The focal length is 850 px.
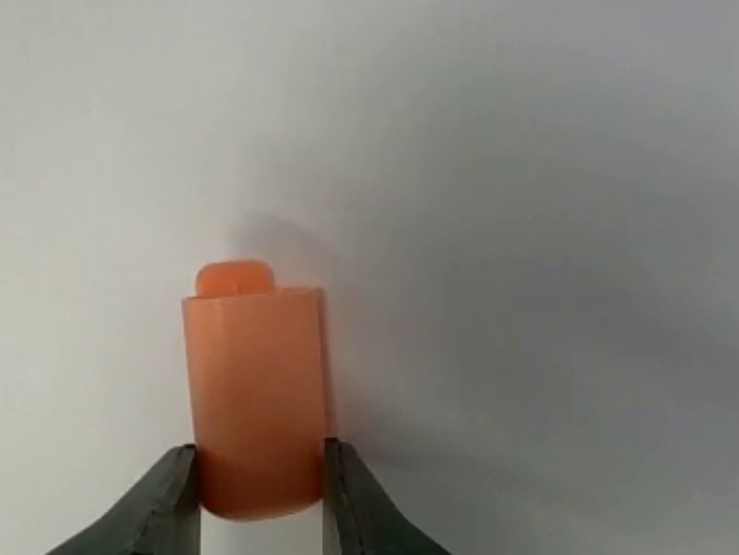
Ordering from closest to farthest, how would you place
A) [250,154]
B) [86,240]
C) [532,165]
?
[532,165], [250,154], [86,240]

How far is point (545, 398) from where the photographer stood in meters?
0.134

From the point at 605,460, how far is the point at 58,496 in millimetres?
124

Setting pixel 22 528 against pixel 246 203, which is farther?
pixel 22 528

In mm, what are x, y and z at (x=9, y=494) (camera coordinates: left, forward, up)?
(88, 195, -53)

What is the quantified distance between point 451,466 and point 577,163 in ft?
0.173

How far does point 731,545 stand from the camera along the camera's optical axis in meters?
0.123

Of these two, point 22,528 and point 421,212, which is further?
point 22,528

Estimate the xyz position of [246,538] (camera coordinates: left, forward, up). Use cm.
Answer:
(2.4, 16.3, -5.2)

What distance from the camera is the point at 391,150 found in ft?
0.465

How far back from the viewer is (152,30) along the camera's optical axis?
16.2cm

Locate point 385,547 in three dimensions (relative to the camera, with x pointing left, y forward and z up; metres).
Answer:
(-0.002, 0.094, -0.031)

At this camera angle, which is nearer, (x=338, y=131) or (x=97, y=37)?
(x=338, y=131)

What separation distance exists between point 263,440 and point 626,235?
0.066 m

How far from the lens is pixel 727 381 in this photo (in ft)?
0.400

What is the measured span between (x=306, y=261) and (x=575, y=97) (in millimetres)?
52

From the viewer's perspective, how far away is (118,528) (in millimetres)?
98

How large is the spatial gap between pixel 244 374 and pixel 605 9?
0.256 ft

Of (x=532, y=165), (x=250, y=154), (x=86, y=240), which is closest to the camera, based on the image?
(x=532, y=165)

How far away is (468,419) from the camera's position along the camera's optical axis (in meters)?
0.140

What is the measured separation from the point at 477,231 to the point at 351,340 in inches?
1.16

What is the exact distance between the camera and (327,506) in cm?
12.1

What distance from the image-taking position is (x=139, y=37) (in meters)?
0.163
